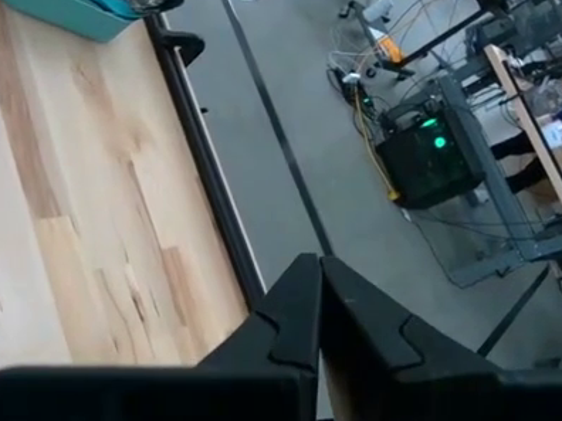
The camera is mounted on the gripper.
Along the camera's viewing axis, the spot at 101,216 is 495 mm out.
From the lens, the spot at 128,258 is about 501 mm away.
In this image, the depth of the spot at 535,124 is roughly 2627 mm.
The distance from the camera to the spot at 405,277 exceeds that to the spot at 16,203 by 2263 mm.
